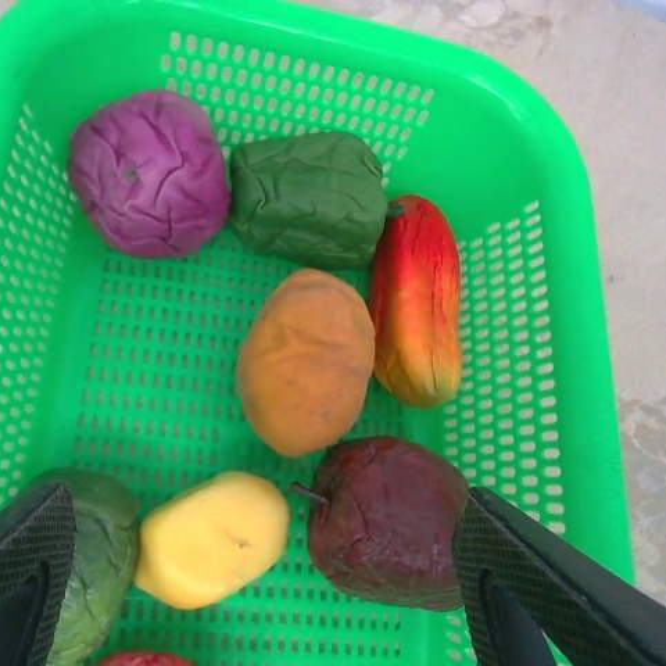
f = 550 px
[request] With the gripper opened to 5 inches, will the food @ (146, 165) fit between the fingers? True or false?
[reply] true
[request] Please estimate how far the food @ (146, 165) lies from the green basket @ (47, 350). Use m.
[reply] 0.099 meters
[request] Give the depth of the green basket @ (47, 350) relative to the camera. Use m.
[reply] 0.259 meters
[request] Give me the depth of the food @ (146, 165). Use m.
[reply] 0.238 meters
